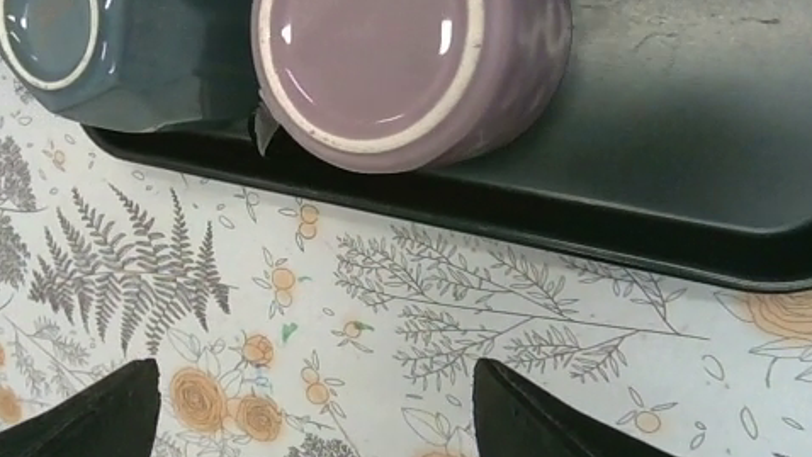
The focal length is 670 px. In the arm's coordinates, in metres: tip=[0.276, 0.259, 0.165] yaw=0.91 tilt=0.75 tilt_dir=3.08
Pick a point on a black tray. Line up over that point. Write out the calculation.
Black tray: at (695, 150)
Where the gripper would land: (490, 249)
Gap right in the image ~ 0.071 m
Gap up in the image ~ 0.042 m
Image right, in the arm's axes = (cos(yaw), sin(yaw)) = (cos(0.91), sin(0.91)) = (0.614, 0.790)
Image up, in the arm's axes = (-sin(yaw), cos(yaw)) = (-0.790, 0.614)
Move = gap right * image right + gap up * image up = 0.071 * (0.614, 0.790) + 0.042 * (-0.790, 0.614) = (0.010, 0.082) m
Goal = tip + move = (0.276, 0.259) + (0.010, 0.082) = (0.286, 0.341) m
Distance to move = sqrt(0.010**2 + 0.082**2) = 0.083 m
Lined up before the move (within 0.02 m)? 0.083 >= 0.02, so no
